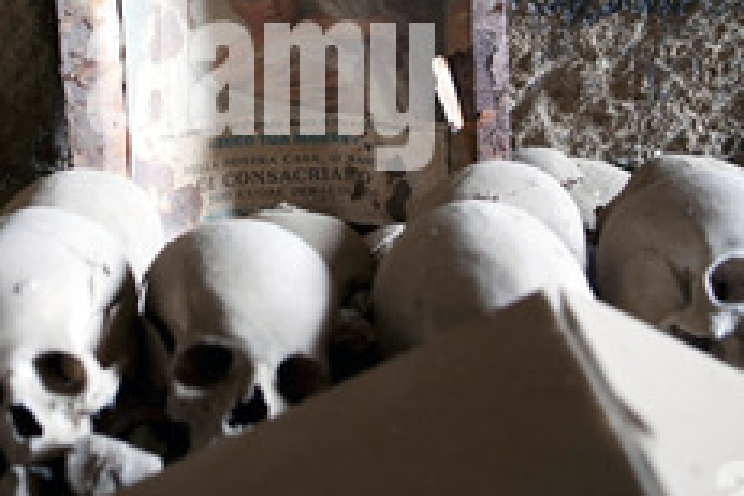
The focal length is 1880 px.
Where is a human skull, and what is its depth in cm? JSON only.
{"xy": [33, 330], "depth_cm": 119.4}
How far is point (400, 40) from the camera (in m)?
1.56
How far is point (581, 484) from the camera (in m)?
0.89
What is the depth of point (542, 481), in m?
0.90
